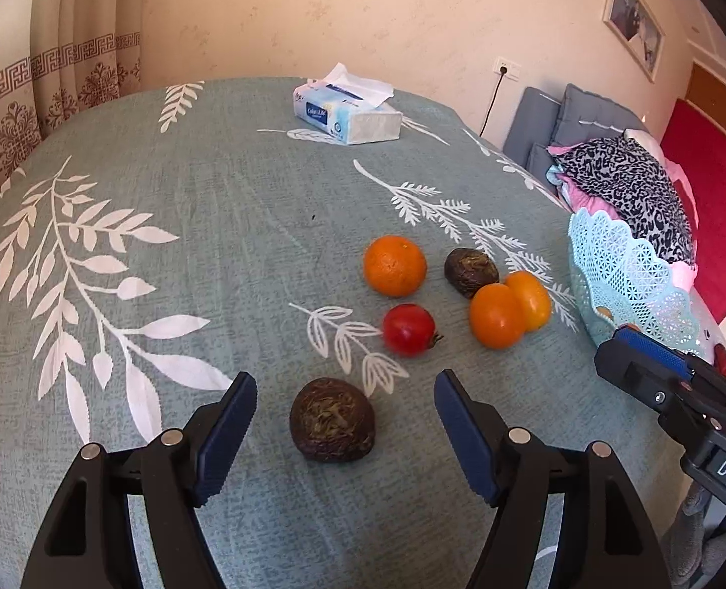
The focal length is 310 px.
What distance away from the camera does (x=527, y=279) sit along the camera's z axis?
19.5 cm

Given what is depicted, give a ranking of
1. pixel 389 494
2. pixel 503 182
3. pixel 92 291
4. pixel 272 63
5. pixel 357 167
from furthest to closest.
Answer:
1. pixel 272 63
2. pixel 503 182
3. pixel 357 167
4. pixel 92 291
5. pixel 389 494

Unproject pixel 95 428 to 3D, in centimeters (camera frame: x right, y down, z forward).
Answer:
(-12.9, 6.6, 9.6)

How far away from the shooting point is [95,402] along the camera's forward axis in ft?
0.34

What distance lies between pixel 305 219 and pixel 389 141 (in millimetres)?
206

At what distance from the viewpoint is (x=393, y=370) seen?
0.536 feet

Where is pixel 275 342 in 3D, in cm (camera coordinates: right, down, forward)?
(-4.6, 2.6, 15.7)

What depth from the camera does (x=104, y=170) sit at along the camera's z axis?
0.715 feet

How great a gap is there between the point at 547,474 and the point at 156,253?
233 mm

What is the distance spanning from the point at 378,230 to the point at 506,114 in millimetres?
1536

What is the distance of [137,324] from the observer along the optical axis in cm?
14.0

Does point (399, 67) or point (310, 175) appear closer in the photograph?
point (310, 175)

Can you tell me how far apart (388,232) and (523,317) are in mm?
119

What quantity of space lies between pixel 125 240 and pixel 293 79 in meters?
0.42

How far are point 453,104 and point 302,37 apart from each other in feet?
2.40

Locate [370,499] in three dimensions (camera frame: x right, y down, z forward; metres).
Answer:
(0.005, 0.090, 0.114)

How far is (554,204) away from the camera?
35.8cm

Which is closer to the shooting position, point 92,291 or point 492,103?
point 92,291

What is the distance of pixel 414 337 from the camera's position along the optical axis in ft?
0.52

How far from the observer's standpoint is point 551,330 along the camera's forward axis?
21.0cm

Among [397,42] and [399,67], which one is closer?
[397,42]

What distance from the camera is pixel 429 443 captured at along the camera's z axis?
5.43 inches

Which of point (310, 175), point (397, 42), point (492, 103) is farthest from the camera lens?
point (492, 103)
